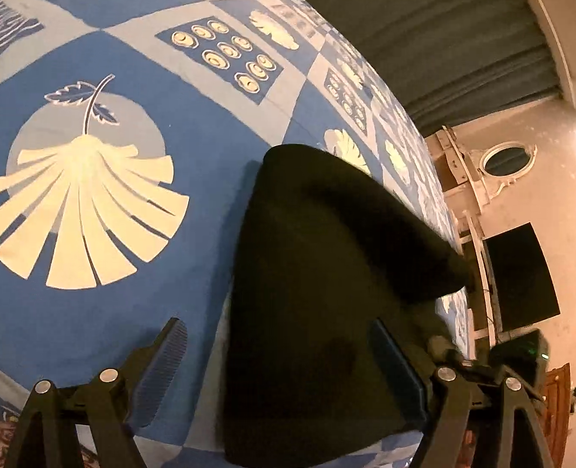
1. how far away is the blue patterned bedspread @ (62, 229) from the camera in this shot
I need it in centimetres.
Somewhere near 9.3 centimetres.
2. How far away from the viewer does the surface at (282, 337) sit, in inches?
Approximately 5.4 inches.
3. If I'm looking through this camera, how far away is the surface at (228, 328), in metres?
It's roughly 0.143 metres from the lens.
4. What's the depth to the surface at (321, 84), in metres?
Roughly 0.430 metres from the viewpoint.
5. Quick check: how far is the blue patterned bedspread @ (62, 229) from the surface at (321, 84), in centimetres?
That's roughly 46.8 centimetres.
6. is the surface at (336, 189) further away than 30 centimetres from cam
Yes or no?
No
